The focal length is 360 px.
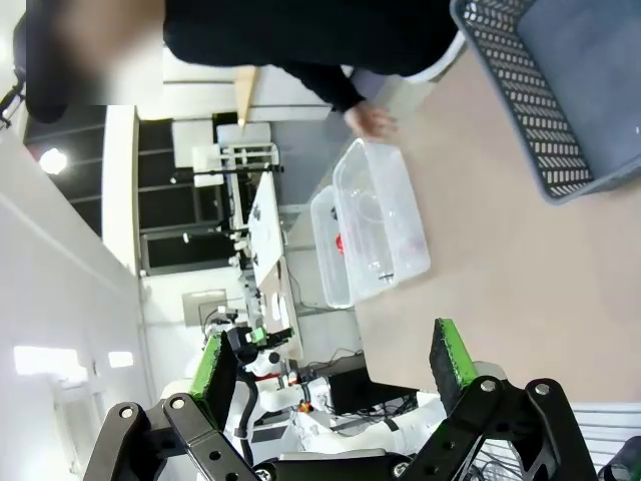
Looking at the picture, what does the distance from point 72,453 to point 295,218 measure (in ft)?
9.359

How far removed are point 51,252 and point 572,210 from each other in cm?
330.3

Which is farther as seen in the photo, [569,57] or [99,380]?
[99,380]

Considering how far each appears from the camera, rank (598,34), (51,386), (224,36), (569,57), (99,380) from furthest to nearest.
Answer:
1. (99,380)
2. (51,386)
3. (224,36)
4. (569,57)
5. (598,34)

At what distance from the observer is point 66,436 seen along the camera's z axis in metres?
2.092

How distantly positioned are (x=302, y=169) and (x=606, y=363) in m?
3.652

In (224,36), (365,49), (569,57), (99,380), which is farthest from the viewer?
(99,380)

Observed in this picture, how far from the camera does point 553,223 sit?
44.2 cm

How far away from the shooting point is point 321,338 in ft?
10.238

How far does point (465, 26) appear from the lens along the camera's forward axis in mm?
376

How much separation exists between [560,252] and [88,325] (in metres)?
3.720

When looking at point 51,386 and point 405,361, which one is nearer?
point 405,361

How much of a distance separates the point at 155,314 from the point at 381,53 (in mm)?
4812

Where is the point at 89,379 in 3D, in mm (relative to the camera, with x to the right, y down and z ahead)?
(-2164, 1225, 2771)

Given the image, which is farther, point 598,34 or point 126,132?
point 126,132

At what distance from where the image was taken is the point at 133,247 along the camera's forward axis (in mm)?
4332

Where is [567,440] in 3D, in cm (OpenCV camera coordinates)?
(6.7, 5.2, 7.2)

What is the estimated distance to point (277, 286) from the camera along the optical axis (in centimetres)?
203.5

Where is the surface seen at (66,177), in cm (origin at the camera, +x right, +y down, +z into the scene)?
(-344.8, -95.4, 403.0)

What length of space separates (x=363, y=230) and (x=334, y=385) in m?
1.254

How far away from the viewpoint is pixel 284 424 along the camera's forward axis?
269.1cm

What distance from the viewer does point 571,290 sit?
42.0 cm

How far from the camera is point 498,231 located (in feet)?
1.805
